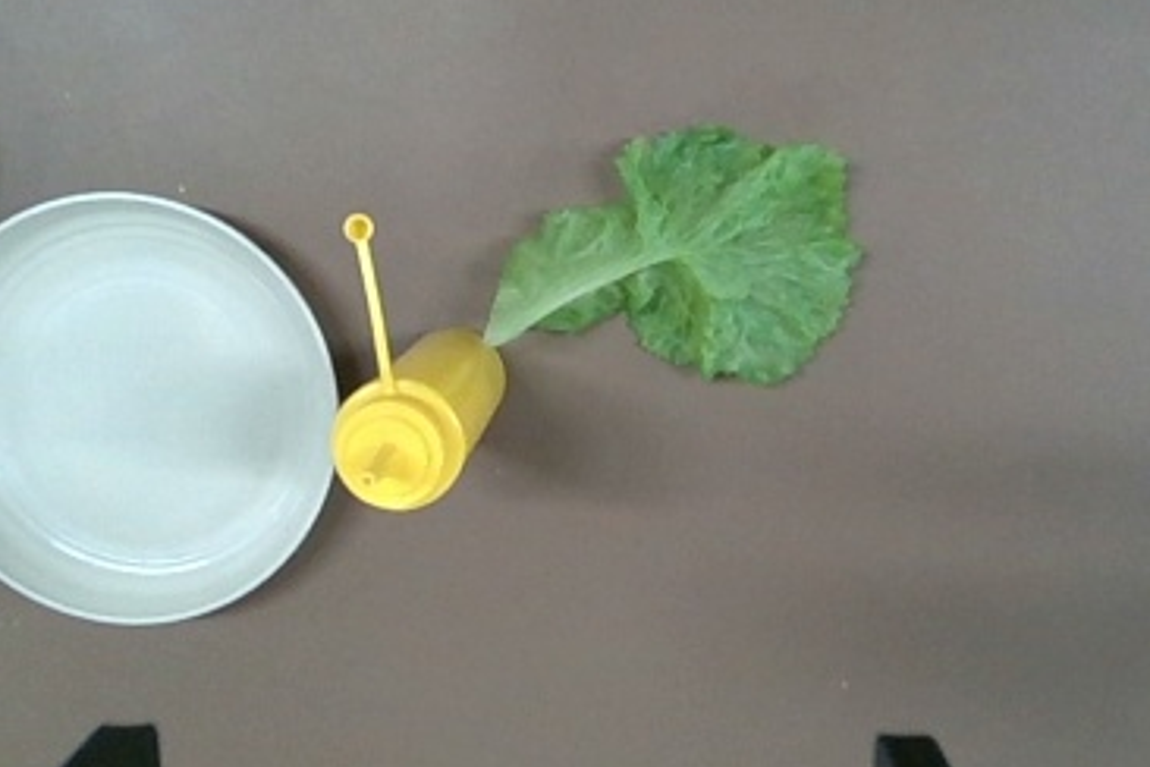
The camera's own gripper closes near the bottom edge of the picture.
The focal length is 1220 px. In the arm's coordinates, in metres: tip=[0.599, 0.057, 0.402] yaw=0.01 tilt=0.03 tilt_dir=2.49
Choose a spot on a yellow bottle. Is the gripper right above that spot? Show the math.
Yellow bottle: pixel (406, 425)
Where the gripper would land: (598, 364)
Error right in the picture ~ -0.063 m
Error up in the picture ~ 0.000 m
Picture right, in the arm's axes = (cos(yaw), sin(yaw)) = (cos(0.01), sin(0.01)) = (1.000, 0.010)
Picture up, in the arm's axes = (-sin(yaw), cos(yaw)) = (-0.010, 1.000)
Move = error right * picture right + error up * picture up = -0.063 * (1.000, 0.010) + 0.000 * (-0.010, 1.000) = (-0.063, -0.001) m
Target = tip + move = (0.599, 0.057) + (-0.063, -0.001) = (0.536, 0.056) m
Distance to move = sqrt((-0.063)**2 + (-0.001)**2) = 0.063 m
Lined up (within 0.02 m)? 0.063 >= 0.02, so no
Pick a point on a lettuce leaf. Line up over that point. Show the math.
Lettuce leaf: pixel (730, 253)
Where the gripper would land: (598, 364)
Error right in the picture ~ 0.059 m
Error up in the picture ~ 0.052 m
Picture right, in the arm's axes = (cos(yaw), sin(yaw)) = (cos(0.01), sin(0.01)) = (1.000, 0.010)
Picture up, in the arm's axes = (-sin(yaw), cos(yaw)) = (-0.010, 1.000)
Move = error right * picture right + error up * picture up = 0.059 * (1.000, 0.010) + 0.052 * (-0.010, 1.000) = (0.058, 0.053) m
Target = tip + move = (0.599, 0.057) + (0.058, 0.053) = (0.657, 0.110) m
Distance to move = sqrt(0.058**2 + 0.053**2) = 0.079 m
Lined up before moving (within 0.02 m)? 0.079 >= 0.02, so no
